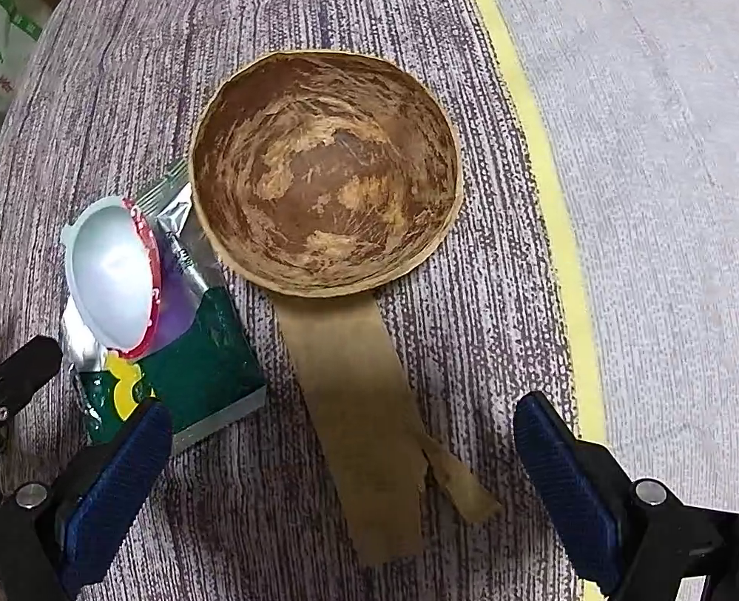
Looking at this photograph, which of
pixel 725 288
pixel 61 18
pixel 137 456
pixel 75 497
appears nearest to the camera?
pixel 75 497

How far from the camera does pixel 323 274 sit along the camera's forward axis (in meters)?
0.167

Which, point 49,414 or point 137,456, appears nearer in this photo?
point 137,456

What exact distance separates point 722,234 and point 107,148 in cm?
32.1

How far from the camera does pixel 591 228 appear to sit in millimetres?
162

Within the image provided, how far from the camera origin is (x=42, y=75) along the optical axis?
0.272 m

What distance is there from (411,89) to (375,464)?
143 mm

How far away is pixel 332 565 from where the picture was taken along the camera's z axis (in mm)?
156

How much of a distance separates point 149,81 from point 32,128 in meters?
0.121

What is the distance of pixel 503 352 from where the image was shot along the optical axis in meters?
0.160

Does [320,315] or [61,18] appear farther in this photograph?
[61,18]

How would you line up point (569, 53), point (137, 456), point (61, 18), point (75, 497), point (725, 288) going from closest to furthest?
point (75, 497) < point (137, 456) < point (725, 288) < point (569, 53) < point (61, 18)

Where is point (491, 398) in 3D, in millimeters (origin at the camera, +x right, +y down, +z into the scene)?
(44, 35, 158)

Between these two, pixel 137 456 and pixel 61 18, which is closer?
pixel 137 456

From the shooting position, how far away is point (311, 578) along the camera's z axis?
0.512 feet

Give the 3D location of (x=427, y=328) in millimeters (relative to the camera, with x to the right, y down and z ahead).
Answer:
(21, 10, 168)

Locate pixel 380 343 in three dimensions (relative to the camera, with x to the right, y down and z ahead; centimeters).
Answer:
(0.4, 1.6, 17.0)

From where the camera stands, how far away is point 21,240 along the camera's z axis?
0.764ft

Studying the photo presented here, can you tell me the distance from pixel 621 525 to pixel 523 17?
22.0 cm

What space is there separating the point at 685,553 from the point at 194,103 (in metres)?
0.267

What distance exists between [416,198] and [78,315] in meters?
0.172

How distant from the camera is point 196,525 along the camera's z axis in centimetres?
16.9

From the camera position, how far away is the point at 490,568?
0.472ft
